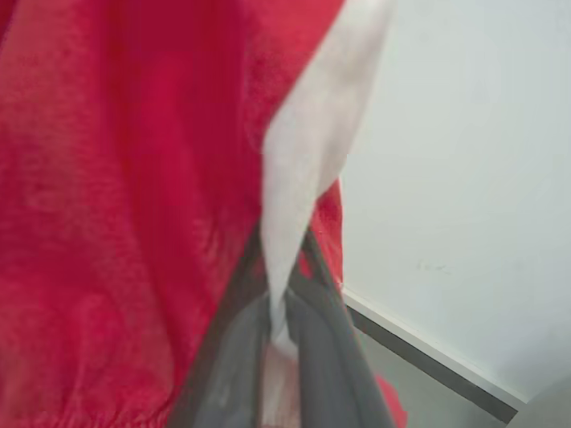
Prompt: What's the distance from my viewpoint to pixel (555, 288)? Use inches. Just the number.
Response: 19.8

Prompt: What depth would a depth sensor at the camera report for pixel (552, 121)? Use inches. Just the number.
Response: 17.7

Prompt: depth from camera for pixel (433, 389)
Use inches. Just the number.
Response: 25.4

Prompt: I want to know how far pixel (532, 138) is from the camera. Use inches. Just the number.
Response: 18.4

Prompt: Estimate the distance between the camera and pixel (400, 393). Use inches. Just the number.
Response: 25.2

Prompt: Along the viewing direction, how far away is pixel (526, 42)? Use inches. Just the number.
Response: 17.4

Prompt: the depth at pixel (450, 55)? Use inches. Just the number.
Response: 19.6

